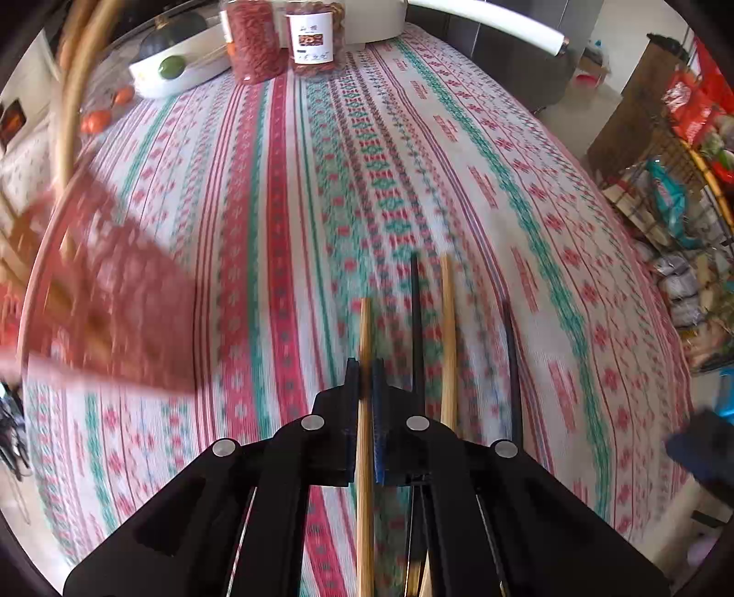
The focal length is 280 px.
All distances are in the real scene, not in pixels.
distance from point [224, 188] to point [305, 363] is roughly 13cm
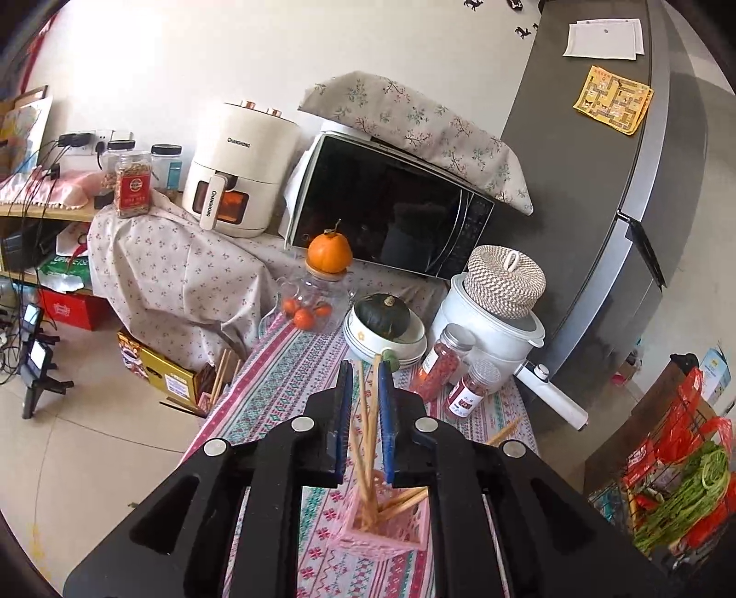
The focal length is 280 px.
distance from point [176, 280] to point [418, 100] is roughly 63cm
